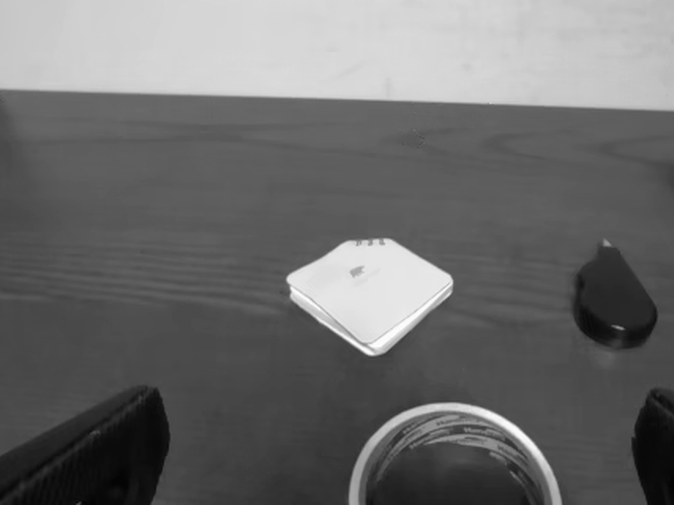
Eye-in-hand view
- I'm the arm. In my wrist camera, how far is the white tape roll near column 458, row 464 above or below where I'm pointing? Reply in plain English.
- You need 141mm down.
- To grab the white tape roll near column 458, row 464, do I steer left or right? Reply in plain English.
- Right!
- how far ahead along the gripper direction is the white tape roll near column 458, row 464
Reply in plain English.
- Around 107mm to go.
